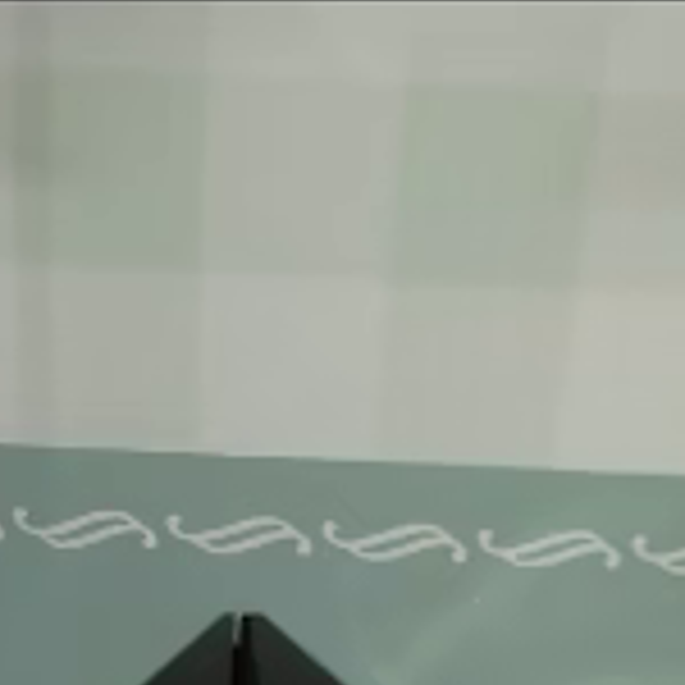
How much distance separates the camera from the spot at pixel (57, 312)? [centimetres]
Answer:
24 centimetres
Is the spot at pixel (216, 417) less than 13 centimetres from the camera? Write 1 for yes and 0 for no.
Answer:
0
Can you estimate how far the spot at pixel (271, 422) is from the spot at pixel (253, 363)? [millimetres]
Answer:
15 millimetres
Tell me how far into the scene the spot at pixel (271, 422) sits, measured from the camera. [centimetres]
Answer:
25 centimetres
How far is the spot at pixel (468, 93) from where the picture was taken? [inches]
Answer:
9 inches
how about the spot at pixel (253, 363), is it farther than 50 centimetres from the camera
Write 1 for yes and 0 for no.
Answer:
0
